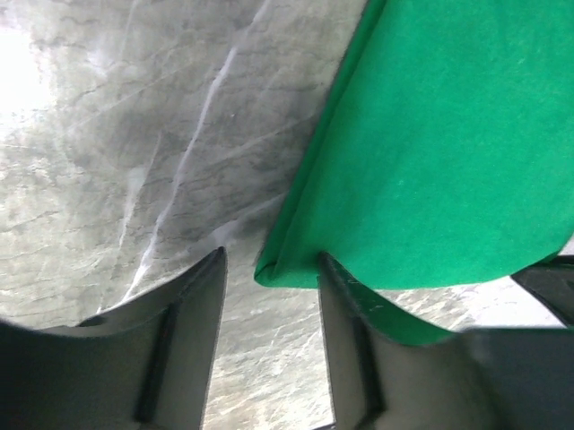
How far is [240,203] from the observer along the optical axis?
143mm

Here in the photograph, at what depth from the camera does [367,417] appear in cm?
6.6

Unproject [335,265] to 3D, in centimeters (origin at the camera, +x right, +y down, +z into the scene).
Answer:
(1.8, 1.7, 12.5)

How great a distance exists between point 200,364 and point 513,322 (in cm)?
38.9

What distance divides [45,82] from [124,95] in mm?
20

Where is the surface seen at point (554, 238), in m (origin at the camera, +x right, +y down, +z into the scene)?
(0.183, 0.015, 0.237)

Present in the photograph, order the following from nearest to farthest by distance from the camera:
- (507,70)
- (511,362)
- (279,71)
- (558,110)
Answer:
(511,362)
(279,71)
(507,70)
(558,110)

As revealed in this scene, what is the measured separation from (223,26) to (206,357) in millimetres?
101

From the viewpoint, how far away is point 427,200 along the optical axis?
0.17m

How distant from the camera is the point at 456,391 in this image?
0.115ft

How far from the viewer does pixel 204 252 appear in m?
0.15

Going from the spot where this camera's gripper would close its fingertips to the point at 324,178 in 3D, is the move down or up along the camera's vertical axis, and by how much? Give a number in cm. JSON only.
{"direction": "up", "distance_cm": 3.3}

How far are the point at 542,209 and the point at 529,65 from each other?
105mm

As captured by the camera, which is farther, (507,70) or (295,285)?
(295,285)

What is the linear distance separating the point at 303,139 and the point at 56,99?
0.265 ft

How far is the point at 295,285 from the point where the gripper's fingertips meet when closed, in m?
0.03

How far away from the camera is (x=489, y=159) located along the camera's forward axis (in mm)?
165

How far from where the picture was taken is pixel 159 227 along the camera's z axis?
136 mm

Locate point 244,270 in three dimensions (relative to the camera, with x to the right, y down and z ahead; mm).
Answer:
(-20, 26, 169)

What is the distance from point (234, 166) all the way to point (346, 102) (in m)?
0.05

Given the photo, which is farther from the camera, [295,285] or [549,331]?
[295,285]

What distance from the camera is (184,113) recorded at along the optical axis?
112 millimetres

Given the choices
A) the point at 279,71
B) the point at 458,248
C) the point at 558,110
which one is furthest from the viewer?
the point at 458,248

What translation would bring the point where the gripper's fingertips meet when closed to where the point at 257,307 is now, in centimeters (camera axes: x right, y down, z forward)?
(-0.9, 3.1, 4.1)

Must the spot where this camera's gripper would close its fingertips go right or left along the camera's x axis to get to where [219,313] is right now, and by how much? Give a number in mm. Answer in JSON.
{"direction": "left", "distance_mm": 19}

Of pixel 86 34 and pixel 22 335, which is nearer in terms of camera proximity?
pixel 22 335

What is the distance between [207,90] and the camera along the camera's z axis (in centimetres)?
11.1
